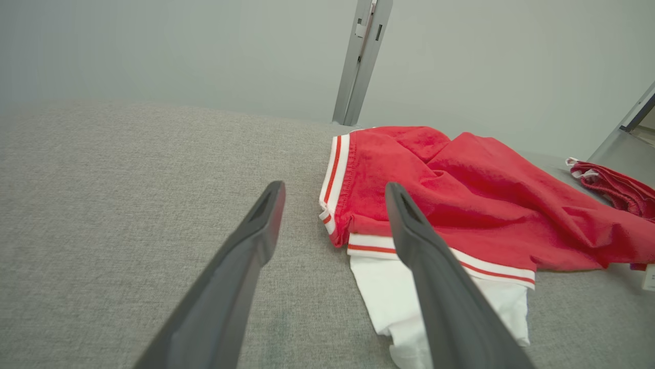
### Give me the range from the camera to the grey metal post seen at 361,55.
(A) 131.5cm (B) 278.4cm (C) 62.1cm
C

### Checking: how far is the spot at 150,113 from the grey metal post seen at 361,55?
(A) 76.8cm (B) 48.9cm (C) 120.7cm
B

### What's the depth to the spot at 169,340?
(A) 8.0cm (B) 5.1cm (C) 3.2cm (D) 2.0cm
B

### Let me know the depth of the spot at 519,279.
(A) 9.0cm (B) 19.1cm
B

### Check whether the distance from the camera to the spot at 257,94 exceeds 30cm.
(A) Yes (B) No
A

### How much further from the camera does the spot at 263,176 appear to be than the spot at 522,291?
(A) 9.4cm (B) 6.3cm
B

